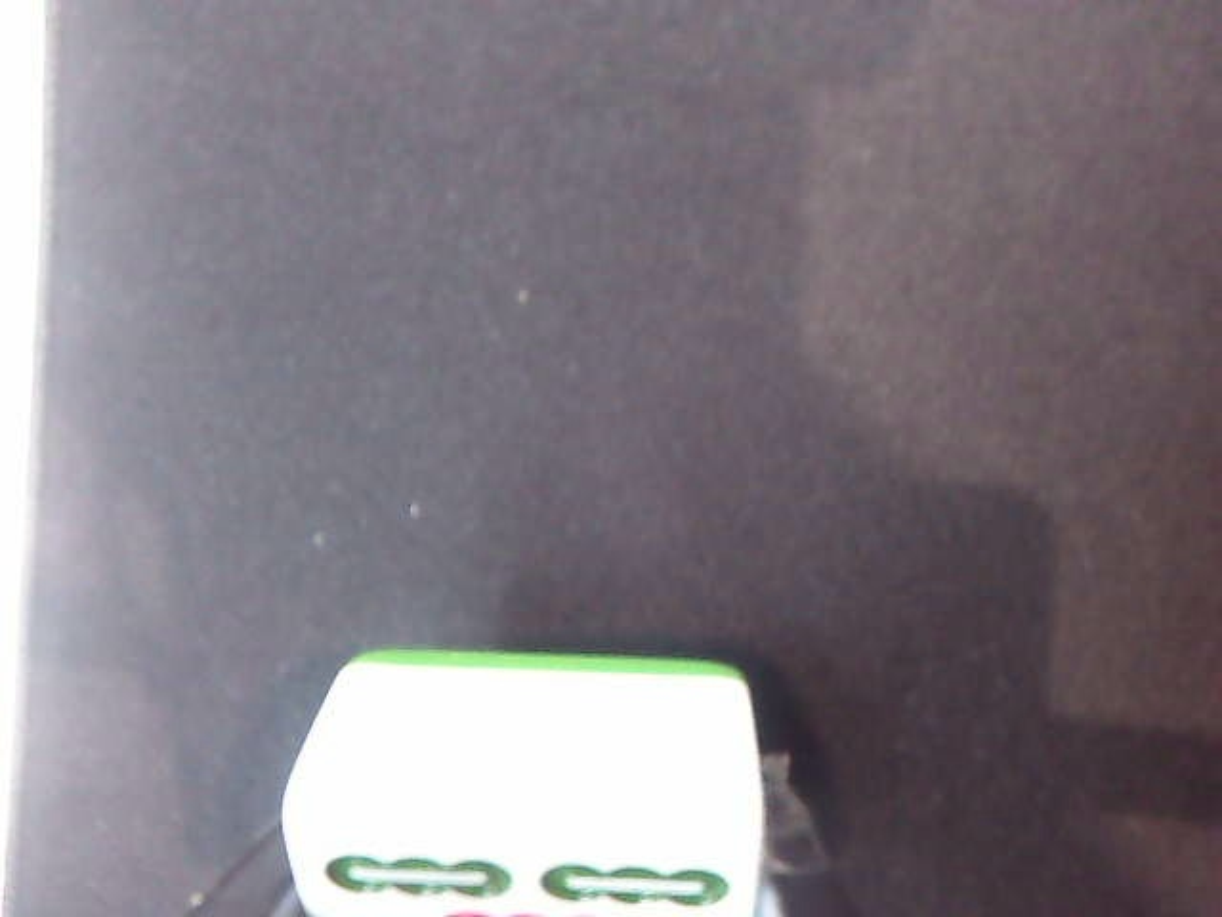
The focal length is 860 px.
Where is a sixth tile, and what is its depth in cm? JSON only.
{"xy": [526, 774], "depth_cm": 8.1}
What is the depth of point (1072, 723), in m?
0.105
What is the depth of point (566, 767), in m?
0.082
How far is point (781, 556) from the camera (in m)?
0.109
